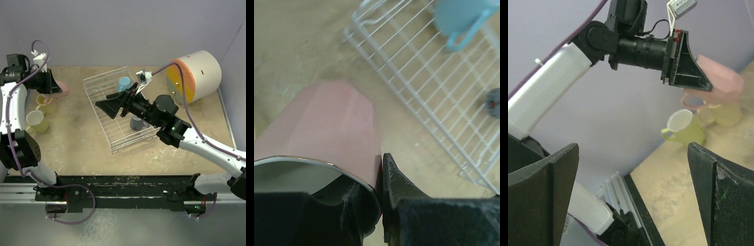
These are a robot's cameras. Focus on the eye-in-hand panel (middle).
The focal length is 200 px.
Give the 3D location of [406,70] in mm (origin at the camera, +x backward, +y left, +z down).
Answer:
(-411, -61, -110)

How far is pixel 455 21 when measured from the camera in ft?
1.124

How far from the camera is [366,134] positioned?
12.9 cm

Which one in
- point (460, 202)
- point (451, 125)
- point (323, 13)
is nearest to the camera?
point (460, 202)

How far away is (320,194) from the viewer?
77mm

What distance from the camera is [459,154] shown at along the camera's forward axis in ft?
1.511

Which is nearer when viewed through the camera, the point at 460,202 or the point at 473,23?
the point at 460,202

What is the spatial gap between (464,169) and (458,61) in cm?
25.5

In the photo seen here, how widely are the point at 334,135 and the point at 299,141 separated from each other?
0.018 m

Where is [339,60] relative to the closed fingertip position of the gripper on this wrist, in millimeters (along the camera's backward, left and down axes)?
(-219, 68, -139)

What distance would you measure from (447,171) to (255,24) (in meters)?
0.464

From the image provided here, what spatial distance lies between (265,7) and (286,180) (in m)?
0.316

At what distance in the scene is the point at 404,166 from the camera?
0.416m

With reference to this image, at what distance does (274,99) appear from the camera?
335 mm

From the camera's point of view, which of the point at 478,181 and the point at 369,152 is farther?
the point at 478,181

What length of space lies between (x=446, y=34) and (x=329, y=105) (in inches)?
13.12

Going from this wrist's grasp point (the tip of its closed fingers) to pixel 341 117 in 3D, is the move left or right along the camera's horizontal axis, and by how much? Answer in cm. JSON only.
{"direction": "left", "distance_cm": 2.2}

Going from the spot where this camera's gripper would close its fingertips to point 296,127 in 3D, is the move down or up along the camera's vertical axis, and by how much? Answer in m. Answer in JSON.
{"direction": "up", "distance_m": 0.024}

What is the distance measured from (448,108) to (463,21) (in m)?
0.183

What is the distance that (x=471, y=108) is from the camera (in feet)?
1.544

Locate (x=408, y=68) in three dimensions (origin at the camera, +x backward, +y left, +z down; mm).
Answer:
(-413, -66, -112)

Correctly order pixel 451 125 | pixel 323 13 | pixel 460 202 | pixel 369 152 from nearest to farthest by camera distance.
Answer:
1. pixel 460 202
2. pixel 369 152
3. pixel 323 13
4. pixel 451 125

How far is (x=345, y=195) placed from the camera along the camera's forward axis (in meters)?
0.074

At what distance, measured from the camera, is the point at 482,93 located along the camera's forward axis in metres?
0.482

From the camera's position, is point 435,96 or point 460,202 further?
point 435,96

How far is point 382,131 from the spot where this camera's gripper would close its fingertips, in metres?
0.250

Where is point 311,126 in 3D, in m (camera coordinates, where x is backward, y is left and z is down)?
(-0.110, 0.036, 0.002)
